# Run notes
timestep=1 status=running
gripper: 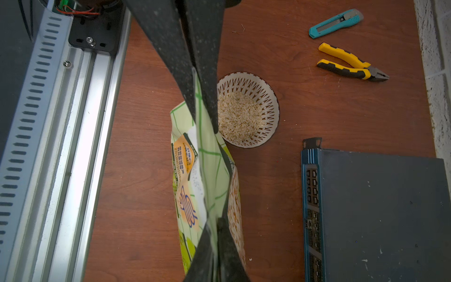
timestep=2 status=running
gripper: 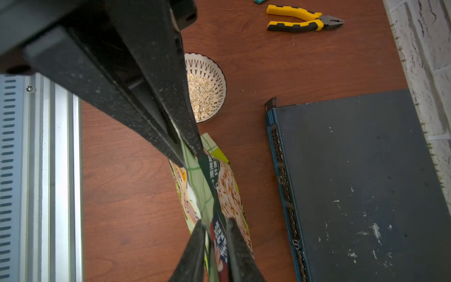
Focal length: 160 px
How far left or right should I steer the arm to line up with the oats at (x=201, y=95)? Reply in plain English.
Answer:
From here, 3.1 centimetres to the left.
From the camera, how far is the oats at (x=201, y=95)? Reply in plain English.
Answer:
Somewhere near 28.2 centimetres.
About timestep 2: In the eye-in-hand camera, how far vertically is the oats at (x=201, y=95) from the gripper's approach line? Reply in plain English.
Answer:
Approximately 2.6 centimetres up.
